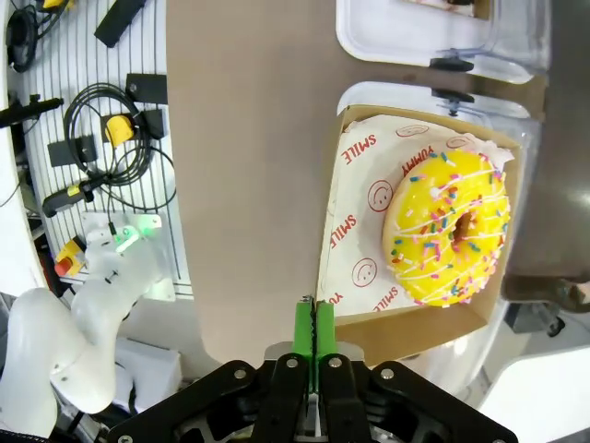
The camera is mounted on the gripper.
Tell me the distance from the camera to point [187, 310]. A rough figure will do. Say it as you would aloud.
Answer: one hundred eighty-three centimetres
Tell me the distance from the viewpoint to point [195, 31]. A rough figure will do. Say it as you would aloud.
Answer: forty-one centimetres
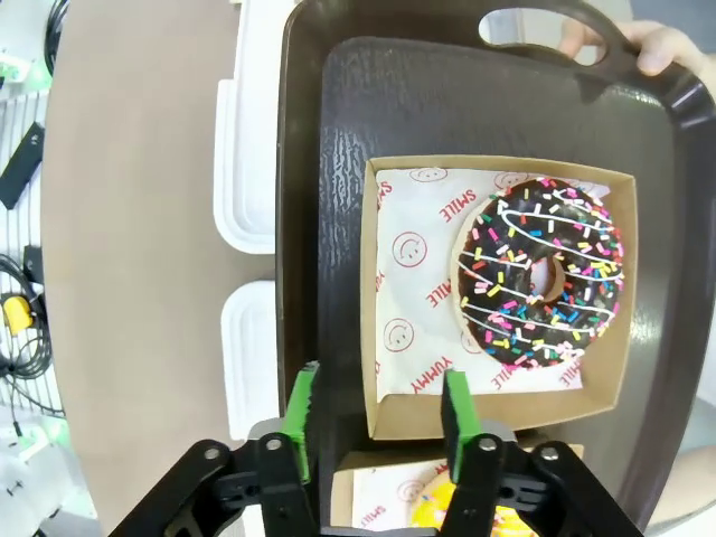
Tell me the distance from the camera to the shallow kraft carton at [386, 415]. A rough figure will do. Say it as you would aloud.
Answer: nineteen centimetres
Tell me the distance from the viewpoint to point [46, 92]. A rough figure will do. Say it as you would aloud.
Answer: forty-nine centimetres
